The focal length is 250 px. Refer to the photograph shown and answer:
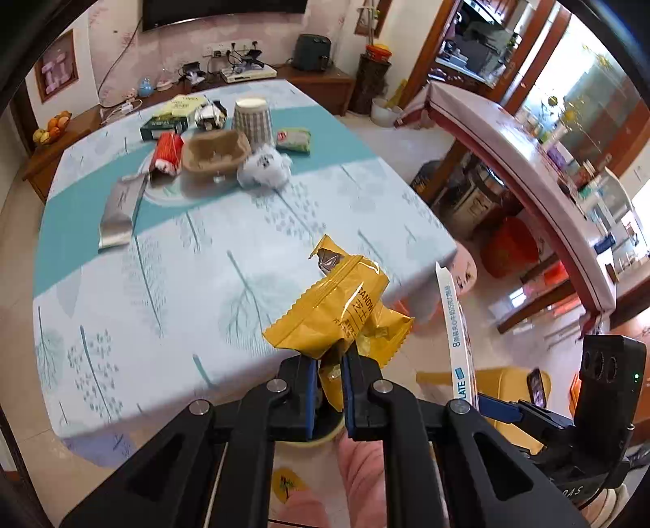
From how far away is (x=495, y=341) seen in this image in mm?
1109

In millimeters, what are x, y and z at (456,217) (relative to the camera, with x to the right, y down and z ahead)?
(777, -331, 1294)

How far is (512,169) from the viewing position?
0.647 metres

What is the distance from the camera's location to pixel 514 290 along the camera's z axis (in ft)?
4.334

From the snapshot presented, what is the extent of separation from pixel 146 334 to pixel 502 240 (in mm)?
1539

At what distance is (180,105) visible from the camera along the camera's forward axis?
1.211ft

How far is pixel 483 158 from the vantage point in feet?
2.401

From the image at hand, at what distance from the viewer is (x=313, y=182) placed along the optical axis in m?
0.357

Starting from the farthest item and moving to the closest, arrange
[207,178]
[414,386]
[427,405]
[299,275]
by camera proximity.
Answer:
[414,386], [207,178], [299,275], [427,405]

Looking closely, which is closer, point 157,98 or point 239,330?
point 239,330

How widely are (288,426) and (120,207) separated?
0.351 m

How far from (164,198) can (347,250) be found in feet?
0.888

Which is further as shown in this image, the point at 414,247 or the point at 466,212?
the point at 466,212

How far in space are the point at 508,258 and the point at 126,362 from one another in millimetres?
1577

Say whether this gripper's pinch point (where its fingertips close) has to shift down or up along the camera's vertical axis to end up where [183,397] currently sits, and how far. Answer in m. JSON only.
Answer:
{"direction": "down", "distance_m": 0.088}

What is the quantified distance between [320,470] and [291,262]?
0.803 meters

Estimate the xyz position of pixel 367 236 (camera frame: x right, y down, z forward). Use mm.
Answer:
(59, -51, 329)

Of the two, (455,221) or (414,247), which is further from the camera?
(455,221)

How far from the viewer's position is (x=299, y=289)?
0.275 m

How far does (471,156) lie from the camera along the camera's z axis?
1267mm

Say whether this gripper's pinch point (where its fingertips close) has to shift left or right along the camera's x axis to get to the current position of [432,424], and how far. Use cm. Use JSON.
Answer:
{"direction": "right", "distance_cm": 3.4}

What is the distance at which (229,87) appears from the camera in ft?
1.609

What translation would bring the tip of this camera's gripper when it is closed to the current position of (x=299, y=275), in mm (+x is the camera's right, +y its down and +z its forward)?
(-28, -34, 152)

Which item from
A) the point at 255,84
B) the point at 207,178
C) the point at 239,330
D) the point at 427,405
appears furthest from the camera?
the point at 255,84

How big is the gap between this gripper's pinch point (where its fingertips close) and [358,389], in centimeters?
5.4

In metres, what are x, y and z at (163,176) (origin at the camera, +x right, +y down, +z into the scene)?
(-0.252, -0.154, 0.311)

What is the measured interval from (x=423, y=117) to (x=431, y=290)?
33.32 inches
